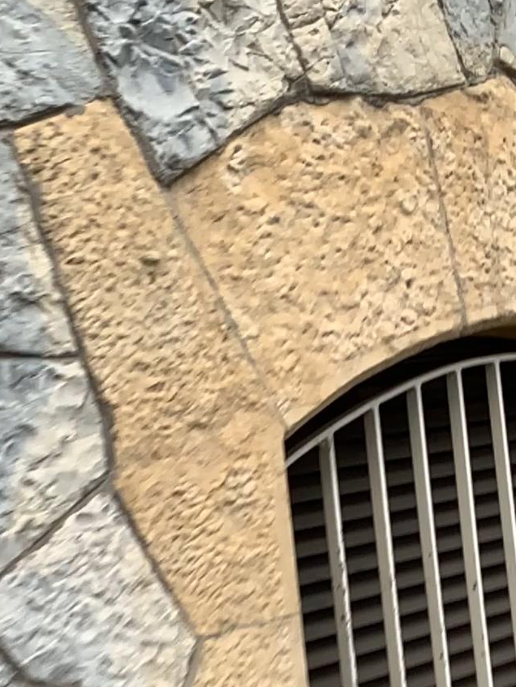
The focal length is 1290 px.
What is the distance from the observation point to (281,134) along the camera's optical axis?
1.91 meters

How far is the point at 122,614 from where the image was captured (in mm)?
1625

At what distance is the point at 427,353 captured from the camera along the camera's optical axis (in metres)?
2.23

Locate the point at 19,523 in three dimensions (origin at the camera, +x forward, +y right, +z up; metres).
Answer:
(1.55, -0.29, -0.22)

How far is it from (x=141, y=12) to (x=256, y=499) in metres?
0.68

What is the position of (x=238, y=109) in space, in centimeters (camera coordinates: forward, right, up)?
(186, -3, 33)

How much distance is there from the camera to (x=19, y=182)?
5.23ft

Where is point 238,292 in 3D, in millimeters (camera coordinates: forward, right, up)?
(1820, -27, 71)

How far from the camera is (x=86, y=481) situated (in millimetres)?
1612

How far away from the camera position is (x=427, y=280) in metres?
2.08

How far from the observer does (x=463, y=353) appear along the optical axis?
2.32 metres

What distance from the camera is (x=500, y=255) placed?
87.5 inches

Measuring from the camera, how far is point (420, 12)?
7.03 feet
